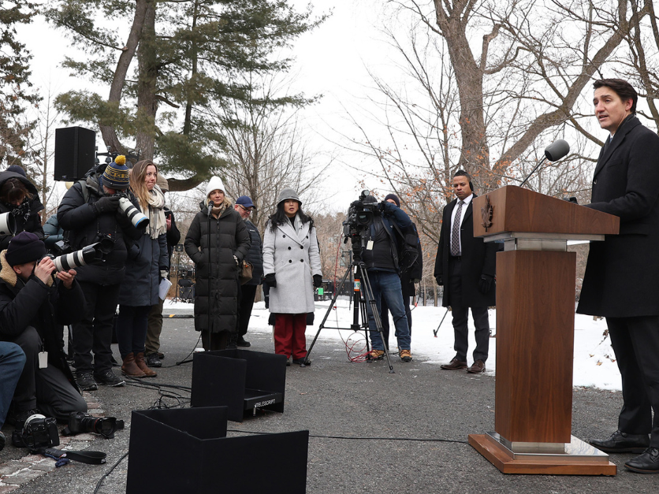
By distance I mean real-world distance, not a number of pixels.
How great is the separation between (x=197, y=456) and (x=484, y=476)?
166cm

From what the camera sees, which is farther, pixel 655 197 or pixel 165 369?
pixel 165 369

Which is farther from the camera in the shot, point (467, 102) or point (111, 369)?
point (467, 102)

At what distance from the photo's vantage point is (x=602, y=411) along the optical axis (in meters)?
4.71

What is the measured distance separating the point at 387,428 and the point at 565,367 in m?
1.29

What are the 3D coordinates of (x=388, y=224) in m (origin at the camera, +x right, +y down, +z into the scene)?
(0.69, -0.27, 7.57)

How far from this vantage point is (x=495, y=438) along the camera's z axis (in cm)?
353

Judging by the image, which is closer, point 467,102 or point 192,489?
point 192,489

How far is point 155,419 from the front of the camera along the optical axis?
2370 mm

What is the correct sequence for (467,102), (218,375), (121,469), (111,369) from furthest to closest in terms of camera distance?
(467,102), (111,369), (218,375), (121,469)

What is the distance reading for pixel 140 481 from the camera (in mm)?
2225

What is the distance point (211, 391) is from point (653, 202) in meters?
2.82

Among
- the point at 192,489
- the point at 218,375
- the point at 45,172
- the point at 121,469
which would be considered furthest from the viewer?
the point at 45,172

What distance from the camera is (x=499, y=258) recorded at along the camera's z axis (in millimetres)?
3563

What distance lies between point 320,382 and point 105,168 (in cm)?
279

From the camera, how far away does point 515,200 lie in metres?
3.15

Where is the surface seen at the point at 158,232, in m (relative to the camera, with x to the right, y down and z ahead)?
(-1.71, -0.15, 6.27)

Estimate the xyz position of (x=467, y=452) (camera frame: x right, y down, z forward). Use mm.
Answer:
(757, 1134, 3537)

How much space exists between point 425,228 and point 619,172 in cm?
997

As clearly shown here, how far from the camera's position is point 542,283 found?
10.8ft

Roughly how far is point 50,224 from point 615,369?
5853 mm

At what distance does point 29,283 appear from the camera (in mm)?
3754

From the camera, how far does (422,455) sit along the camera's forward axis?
11.4 ft
